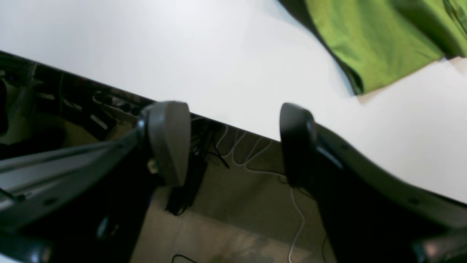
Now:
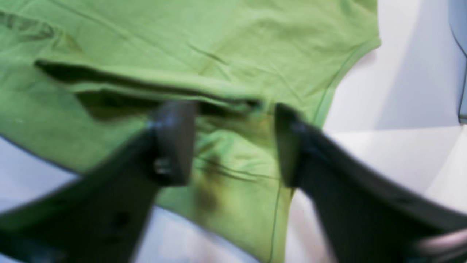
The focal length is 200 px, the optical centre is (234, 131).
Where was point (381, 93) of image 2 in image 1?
out of view
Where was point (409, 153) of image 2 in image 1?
out of view
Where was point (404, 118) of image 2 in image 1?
out of view
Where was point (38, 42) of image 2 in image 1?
out of view
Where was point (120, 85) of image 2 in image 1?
out of view
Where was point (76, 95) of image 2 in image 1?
out of view
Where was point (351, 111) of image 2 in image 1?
out of view
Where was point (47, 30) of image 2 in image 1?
out of view
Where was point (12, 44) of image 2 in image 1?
out of view
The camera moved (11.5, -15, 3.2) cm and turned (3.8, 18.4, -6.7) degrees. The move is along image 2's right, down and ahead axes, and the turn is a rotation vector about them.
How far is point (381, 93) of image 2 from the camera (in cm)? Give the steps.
Same point in image 1: out of view, so can't triangulate
Estimated depth ≈ 22.1 cm
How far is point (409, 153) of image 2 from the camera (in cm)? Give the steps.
Same point in image 1: out of view, so can't triangulate
Estimated depth ≈ 23.7 cm
